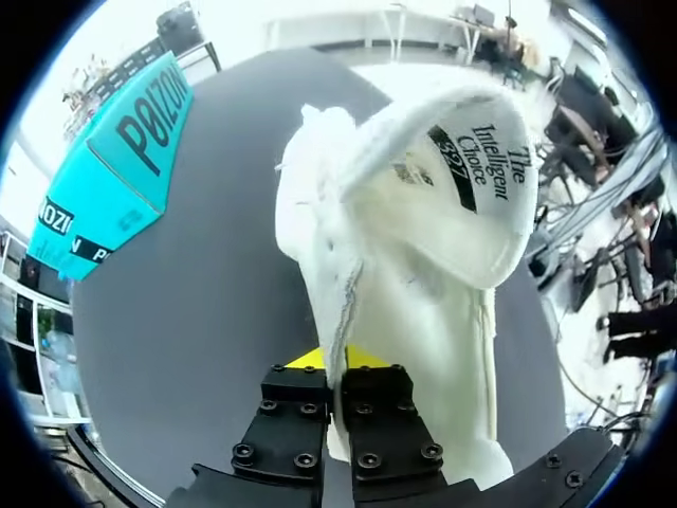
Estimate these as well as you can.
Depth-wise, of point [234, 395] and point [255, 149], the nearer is point [234, 395].
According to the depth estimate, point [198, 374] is 6.3 inches from the camera.
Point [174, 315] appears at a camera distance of 7.0 inches.
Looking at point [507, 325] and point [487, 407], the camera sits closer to point [487, 407].
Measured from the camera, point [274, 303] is 7.1 inches away.
